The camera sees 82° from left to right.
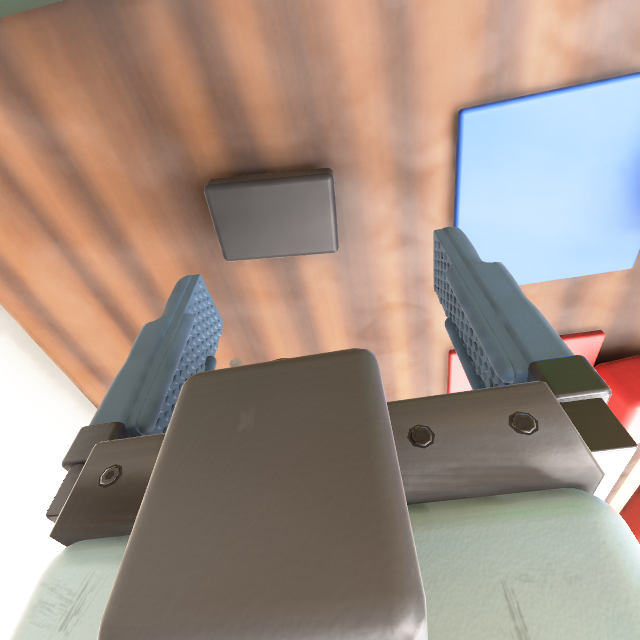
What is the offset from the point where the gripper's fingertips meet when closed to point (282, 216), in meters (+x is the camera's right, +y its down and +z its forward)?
(-0.018, -0.032, 0.017)

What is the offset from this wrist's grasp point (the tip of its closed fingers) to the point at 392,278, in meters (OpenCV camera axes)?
(0.044, -0.008, 0.064)

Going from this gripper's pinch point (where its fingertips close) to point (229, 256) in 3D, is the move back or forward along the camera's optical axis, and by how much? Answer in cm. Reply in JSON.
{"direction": "forward", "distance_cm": 3.1}

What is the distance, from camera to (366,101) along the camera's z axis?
162mm

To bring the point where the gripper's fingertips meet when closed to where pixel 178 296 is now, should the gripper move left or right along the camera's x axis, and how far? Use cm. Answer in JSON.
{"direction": "left", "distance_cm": 5.4}

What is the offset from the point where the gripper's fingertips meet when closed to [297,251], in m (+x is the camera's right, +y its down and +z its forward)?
(-0.011, -0.018, 0.029)

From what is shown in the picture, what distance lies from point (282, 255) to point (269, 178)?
3.8 centimetres

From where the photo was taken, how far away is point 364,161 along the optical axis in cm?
17.8

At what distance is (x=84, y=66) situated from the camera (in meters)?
0.155

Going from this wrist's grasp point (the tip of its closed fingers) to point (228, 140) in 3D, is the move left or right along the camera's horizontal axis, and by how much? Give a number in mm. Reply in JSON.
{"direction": "left", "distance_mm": 43}

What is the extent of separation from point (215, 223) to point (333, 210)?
0.057 metres

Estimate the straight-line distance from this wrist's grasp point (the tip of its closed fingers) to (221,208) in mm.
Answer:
59

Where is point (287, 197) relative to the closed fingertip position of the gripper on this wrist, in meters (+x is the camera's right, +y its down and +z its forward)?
(-0.015, -0.039, 0.011)

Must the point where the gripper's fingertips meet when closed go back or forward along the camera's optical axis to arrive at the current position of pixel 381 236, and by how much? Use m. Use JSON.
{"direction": "forward", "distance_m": 0.046}

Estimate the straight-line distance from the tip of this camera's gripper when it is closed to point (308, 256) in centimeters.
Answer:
5.8

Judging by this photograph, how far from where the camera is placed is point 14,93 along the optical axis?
161 millimetres

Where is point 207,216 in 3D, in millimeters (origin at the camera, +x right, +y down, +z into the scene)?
(-60, -55, 197)

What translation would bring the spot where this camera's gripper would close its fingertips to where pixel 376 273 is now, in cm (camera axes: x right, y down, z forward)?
(3.4, -1.1, 6.1)

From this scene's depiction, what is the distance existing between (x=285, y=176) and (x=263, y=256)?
1.62 inches

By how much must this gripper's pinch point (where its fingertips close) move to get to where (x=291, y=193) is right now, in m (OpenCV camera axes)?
(-0.013, -0.040, 0.010)
